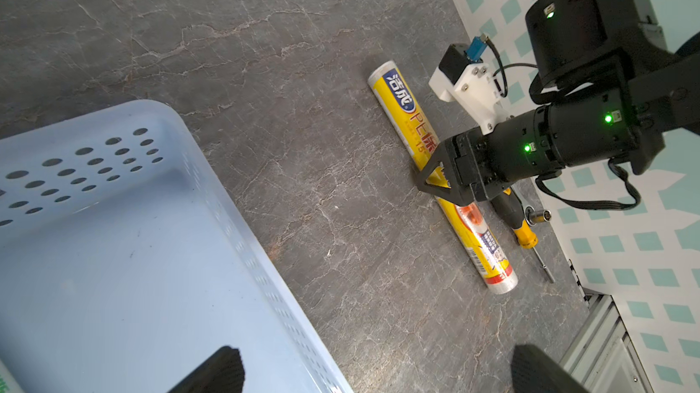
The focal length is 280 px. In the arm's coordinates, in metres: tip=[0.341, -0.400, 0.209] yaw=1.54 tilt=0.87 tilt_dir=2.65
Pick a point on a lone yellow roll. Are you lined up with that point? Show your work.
Lone yellow roll: pixel (402, 105)
Going straight down, the gripper lands at: (293, 327)
Offset right in the picture ~ 0.122 m
Offset up in the picture ~ 0.228 m
Picture right, in the arm's axes = (cos(yaw), sin(yaw)) = (cos(1.54), sin(1.54)) = (0.031, 1.000)
Picture up, in the arm's axes = (-sin(yaw), cos(yaw)) = (-1.000, 0.031)
Move = offset right * picture right + offset up * picture up = 0.122 * (0.031, 1.000) + 0.228 * (-1.000, 0.031) = (-0.224, 0.129) m
Target = tip + move = (0.341, -0.400) + (-0.224, 0.129) = (0.117, -0.271) m
Length of the move = sqrt((-0.224)**2 + 0.129**2) = 0.258 m
Lined up (within 0.02 m)? 0.258 >= 0.02, so no
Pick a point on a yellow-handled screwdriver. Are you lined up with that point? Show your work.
Yellow-handled screwdriver: pixel (519, 226)
Going straight down, the gripper lands at: (293, 327)
Offset right in the picture ~ 0.324 m
Offset up in the picture ~ 0.108 m
Picture right, in the arm's axes = (cos(yaw), sin(yaw)) = (cos(1.54), sin(1.54)) = (0.031, 1.000)
Picture up, in the arm's axes = (-sin(yaw), cos(yaw)) = (-1.000, 0.031)
Move = offset right * picture right + offset up * picture up = 0.324 * (0.031, 1.000) + 0.108 * (-1.000, 0.031) = (-0.098, 0.327) m
Target = tip + move = (0.341, -0.400) + (-0.098, 0.327) = (0.243, -0.073) m
Length of the move = sqrt((-0.098)**2 + 0.327**2) = 0.341 m
Lined up (within 0.02 m)? 0.341 >= 0.02, so no
